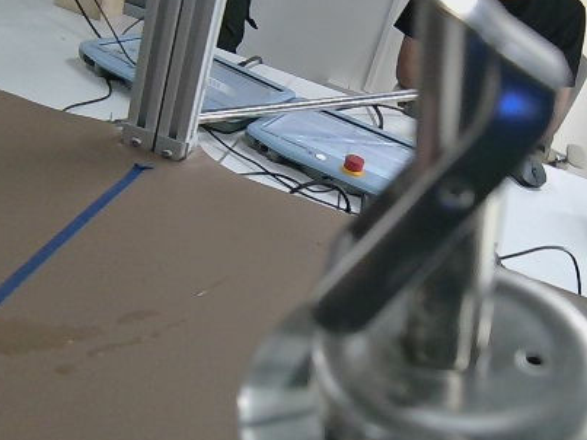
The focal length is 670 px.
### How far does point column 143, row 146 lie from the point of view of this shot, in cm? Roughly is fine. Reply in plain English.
Point column 143, row 146 lies at roughly 68 centimetres from the camera.

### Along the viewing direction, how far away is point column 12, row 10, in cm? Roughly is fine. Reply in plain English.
From where the picture was taken, point column 12, row 10 is about 123 centimetres away.

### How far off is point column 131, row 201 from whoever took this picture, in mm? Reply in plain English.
Point column 131, row 201 lies at roughly 607 millimetres from the camera.

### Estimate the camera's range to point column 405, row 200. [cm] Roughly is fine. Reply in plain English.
Along the camera's viewing axis, point column 405, row 200 is 12 centimetres out.

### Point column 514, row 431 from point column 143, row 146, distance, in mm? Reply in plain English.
From point column 514, row 431 to point column 143, row 146 it is 606 millimetres.

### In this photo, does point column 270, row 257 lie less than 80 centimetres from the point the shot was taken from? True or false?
True.

